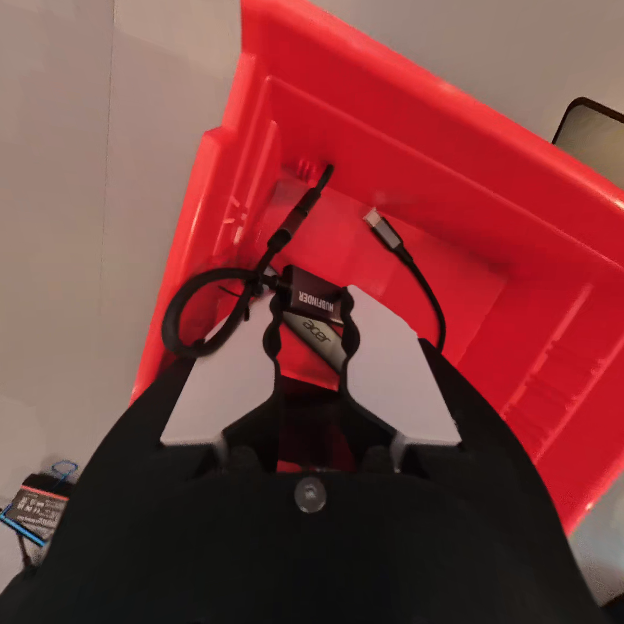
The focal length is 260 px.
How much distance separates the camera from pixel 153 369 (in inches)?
3.65

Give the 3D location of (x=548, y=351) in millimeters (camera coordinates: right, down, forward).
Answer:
(139, 23, 154)

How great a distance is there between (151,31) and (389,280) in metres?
0.196

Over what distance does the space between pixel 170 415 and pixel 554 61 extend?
0.280 metres

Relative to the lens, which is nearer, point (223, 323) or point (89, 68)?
point (223, 323)

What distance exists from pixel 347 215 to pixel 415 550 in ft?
0.543

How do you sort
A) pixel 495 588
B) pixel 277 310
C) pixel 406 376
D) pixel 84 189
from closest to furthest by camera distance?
pixel 495 588 → pixel 406 376 → pixel 277 310 → pixel 84 189

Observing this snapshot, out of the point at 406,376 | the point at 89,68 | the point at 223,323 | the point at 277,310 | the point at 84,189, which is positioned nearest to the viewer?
the point at 406,376

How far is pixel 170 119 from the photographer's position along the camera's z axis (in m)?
0.150

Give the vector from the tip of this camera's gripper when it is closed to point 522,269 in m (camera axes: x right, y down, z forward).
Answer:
(0.136, -0.017, 0.027)

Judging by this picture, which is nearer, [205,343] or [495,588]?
[495,588]

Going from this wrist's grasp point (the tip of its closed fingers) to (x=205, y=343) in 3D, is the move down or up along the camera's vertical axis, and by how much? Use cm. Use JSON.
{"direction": "down", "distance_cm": 2.1}

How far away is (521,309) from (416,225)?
92mm

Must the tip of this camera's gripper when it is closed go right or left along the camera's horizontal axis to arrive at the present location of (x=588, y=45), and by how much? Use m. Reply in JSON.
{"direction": "right", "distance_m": 0.172}

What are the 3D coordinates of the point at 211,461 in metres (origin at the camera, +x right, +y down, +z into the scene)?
(-0.024, 0.035, 0.062)

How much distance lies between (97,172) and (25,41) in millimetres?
62

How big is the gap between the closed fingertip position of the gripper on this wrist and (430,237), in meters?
0.100

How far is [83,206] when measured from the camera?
17.6 centimetres

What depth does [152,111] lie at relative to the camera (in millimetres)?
148

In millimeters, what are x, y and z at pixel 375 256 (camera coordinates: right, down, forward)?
(45, -39, 183)

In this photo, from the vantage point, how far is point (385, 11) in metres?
0.147

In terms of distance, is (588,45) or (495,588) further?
(588,45)

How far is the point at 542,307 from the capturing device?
163mm

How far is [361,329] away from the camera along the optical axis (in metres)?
0.096

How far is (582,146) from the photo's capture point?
0.181 meters

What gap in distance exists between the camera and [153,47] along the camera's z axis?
5.51 inches

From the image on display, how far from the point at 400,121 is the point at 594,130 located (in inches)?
7.86
